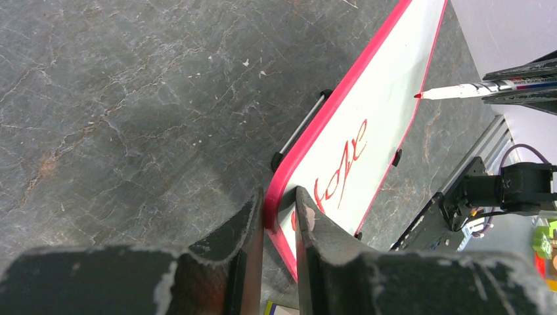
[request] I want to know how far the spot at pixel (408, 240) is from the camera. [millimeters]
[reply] around 480 mm
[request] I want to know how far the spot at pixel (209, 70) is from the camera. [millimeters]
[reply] around 328 mm
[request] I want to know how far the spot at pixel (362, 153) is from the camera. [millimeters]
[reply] around 241 mm
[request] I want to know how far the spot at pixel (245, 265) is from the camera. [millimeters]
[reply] around 59 mm
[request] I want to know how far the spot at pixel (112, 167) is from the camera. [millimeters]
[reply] around 267 mm
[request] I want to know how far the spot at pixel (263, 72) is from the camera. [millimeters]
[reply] around 366 mm
